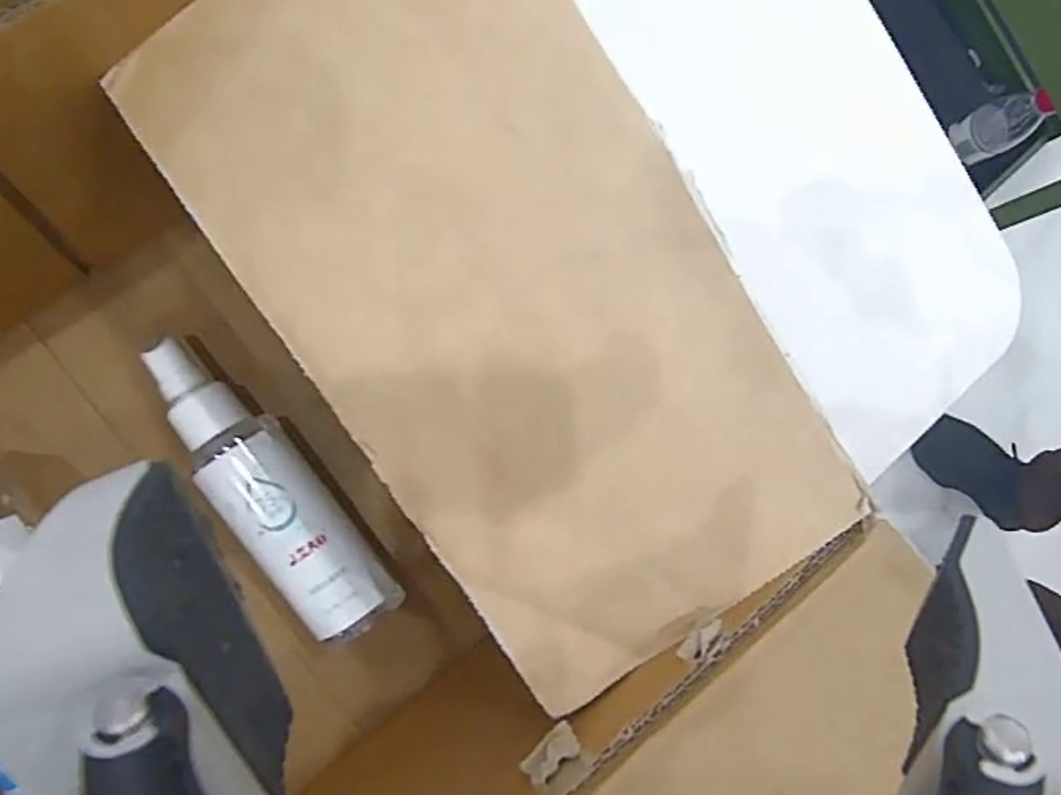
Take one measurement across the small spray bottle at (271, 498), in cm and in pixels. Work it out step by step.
Actual size ≈ 13.6 cm
Edge pixels: (155, 347), (369, 625)
Size in pixels = √((369 − 155)² + (625 − 347)²) = 351 px
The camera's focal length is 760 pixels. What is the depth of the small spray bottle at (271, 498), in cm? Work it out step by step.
Distance = focal length × actual size ÷ size in pixels = 760 × 13.6 ÷ 351 = 29.4 cm
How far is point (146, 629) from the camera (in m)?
0.083
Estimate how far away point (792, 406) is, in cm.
23.1
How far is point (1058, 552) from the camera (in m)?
1.321
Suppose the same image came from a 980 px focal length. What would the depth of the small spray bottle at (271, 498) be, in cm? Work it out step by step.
Distance = focal length × actual size ÷ size in pixels = 980 × 13.6 ÷ 351 = 38.0 cm
